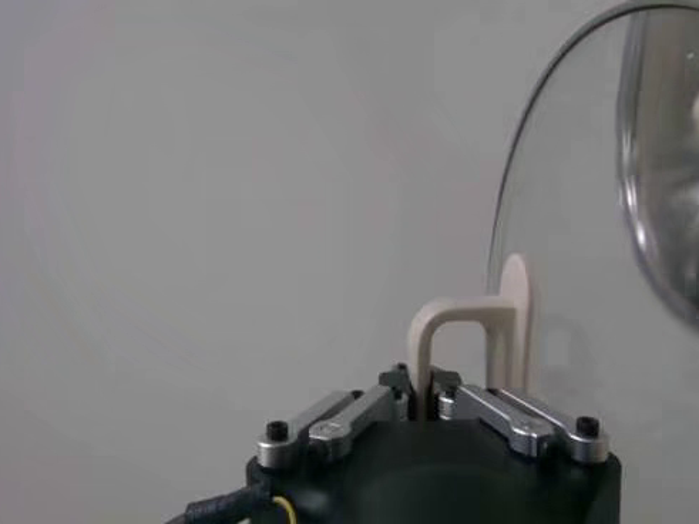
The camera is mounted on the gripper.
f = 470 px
Distance of the point at [248, 440] relative to the point at [379, 295] in millimetres? Tell me briefly. -> That's roughly 267 millimetres.
Guess how far the point at [27, 500] is from the lens. [millimetres] Tell me briefly. -> Looks like 711 millimetres.
Depth of the point at [379, 295] from the viewer in millimetres? Tell me briefly. -> 595 millimetres or so.
The point at [187, 171] closer than 400 millimetres to the lens? -> No.
Could you tell me how far apart the point at [368, 180] and the point at [187, 171] really are in millimetres? Tell me briefly. -> It comes to 244 millimetres.
distance camera the point at [76, 29]
[millimetres] Tell me briefly. -> It's roughly 667 millimetres from the lens.
How far is the point at [27, 500] located from the point at [137, 291] in millimetres? Tell me briefly. -> 354 millimetres
Depth reading at the point at [137, 291] in millimetres? Tell me briefly. -> Close to 663 millimetres.
